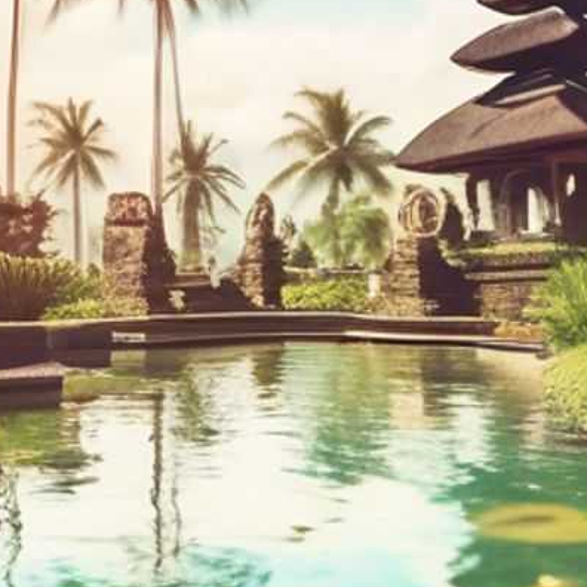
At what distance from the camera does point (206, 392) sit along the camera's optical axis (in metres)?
10.6

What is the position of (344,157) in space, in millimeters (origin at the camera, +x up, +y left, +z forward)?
(5816, -2187, 42112)

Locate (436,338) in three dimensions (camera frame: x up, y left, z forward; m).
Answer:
(-0.84, -2.66, 18.40)

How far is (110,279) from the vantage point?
22.1 m

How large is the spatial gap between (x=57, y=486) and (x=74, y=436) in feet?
6.17

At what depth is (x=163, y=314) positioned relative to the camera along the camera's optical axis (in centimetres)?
2164

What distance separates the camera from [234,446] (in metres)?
6.90

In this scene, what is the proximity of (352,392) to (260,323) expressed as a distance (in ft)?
36.6

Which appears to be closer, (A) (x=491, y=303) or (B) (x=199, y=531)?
(B) (x=199, y=531)

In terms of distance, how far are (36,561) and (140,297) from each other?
1791 cm

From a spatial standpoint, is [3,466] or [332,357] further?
[332,357]

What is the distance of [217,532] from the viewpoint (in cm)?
451

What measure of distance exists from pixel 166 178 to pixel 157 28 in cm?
1330

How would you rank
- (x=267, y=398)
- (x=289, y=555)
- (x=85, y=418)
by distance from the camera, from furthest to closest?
(x=267, y=398) → (x=85, y=418) → (x=289, y=555)

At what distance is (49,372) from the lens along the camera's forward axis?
1012cm

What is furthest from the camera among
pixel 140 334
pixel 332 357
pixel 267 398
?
pixel 140 334

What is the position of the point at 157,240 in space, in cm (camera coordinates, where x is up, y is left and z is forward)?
(122, 314, 2279)

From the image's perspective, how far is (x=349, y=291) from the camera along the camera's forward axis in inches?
1011

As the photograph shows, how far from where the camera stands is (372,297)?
80.2ft

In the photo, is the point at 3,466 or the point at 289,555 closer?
the point at 289,555

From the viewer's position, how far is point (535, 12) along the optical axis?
27.7 m

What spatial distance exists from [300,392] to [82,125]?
4286cm

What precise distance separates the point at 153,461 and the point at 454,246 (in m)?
17.9
